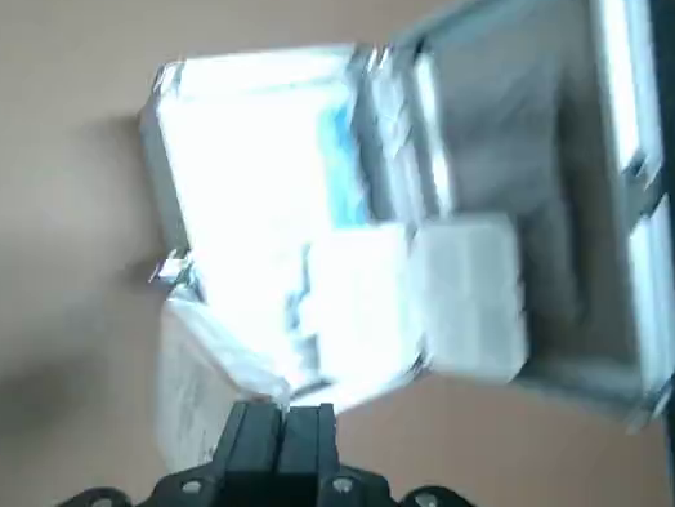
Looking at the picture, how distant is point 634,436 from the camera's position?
71.0 cm

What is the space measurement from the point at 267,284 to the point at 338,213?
0.077 meters

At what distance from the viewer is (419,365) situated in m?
0.395

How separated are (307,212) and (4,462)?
298 millimetres

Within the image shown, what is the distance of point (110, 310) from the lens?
39.1cm

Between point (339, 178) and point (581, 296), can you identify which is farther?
point (339, 178)

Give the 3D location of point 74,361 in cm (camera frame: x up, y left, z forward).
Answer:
(-8.6, 20.8, 37.9)

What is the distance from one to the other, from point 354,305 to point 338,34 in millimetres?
270

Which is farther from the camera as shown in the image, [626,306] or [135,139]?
[135,139]

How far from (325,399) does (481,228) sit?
0.165m

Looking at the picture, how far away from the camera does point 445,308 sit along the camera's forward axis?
37.4cm

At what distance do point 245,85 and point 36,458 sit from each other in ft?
1.061

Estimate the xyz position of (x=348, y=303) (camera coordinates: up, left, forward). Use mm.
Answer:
(-38, -8, 373)

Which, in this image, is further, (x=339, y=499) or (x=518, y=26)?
(x=518, y=26)

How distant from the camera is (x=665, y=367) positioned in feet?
0.901

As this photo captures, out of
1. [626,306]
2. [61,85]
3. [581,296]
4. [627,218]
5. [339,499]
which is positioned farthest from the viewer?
[61,85]

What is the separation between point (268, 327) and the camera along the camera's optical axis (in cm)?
36.1

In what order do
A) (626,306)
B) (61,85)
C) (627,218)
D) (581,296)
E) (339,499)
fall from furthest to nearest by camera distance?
1. (61,85)
2. (581,296)
3. (626,306)
4. (627,218)
5. (339,499)

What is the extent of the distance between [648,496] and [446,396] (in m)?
0.428

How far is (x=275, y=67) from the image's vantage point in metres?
0.345

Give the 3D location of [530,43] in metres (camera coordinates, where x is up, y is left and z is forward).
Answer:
(0.125, -0.115, 0.307)

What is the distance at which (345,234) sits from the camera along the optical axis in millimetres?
376

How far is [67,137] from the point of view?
0.375 m
